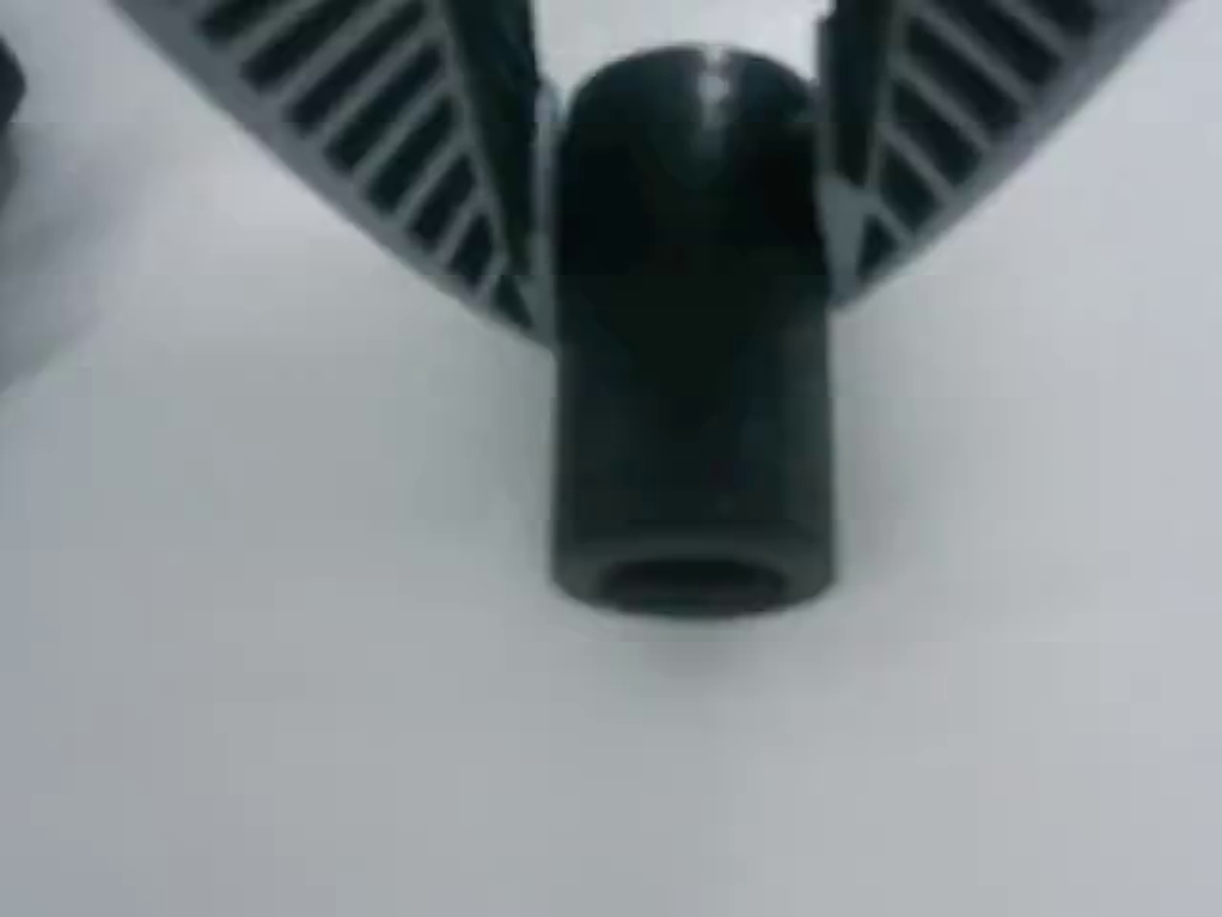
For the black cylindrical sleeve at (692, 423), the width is 1.1 inches.
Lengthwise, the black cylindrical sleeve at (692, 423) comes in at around 2.4 inches.
